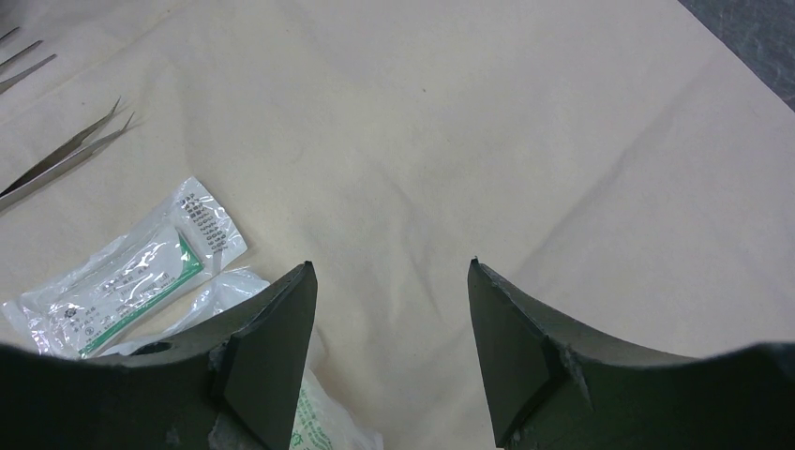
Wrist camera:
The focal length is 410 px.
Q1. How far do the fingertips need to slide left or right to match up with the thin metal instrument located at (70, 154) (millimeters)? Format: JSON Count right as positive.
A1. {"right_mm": -200}

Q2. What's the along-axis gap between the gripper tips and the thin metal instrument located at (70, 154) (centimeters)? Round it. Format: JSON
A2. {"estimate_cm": 11}

